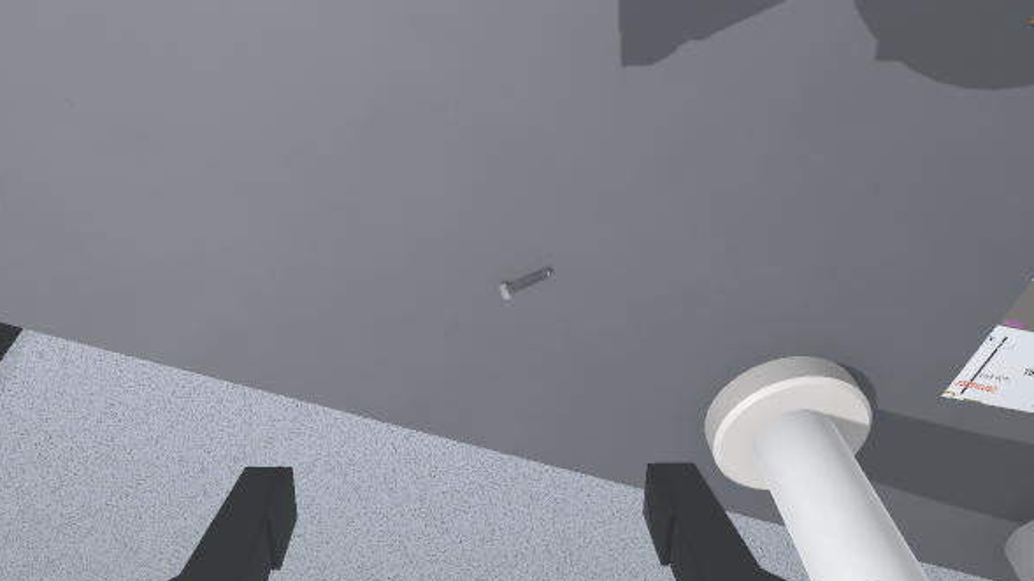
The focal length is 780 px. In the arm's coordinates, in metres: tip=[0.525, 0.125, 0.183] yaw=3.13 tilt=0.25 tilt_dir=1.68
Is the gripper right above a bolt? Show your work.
Bolt: at (524, 283)
Spot straight below the gripper: (447, 64)
Offset right in the picture ≈ 0.035 m
Offset up in the picture ≈ -0.109 m
Picture right, in the arm's axes = (cos(yaw), sin(yaw)) = (cos(3.13), sin(3.13)) = (-1.000, 0.012)
Picture up, in the arm's axes = (-sin(yaw), cos(yaw)) = (-0.012, -1.000)
Move = offset right × picture right + offset up × picture up = 0.035 × (-1.000, 0.012) + (-0.109) × (-0.012, -1.000) = (-0.034, 0.109) m
Target = tip + move = (0.525, 0.125) + (-0.034, 0.109) = (0.491, 0.234) m
Distance to move = √((-0.034)² + 0.109²) = 0.114 m
Lined up (within 0.02 m)? 0.114 ≥ 0.02, so no
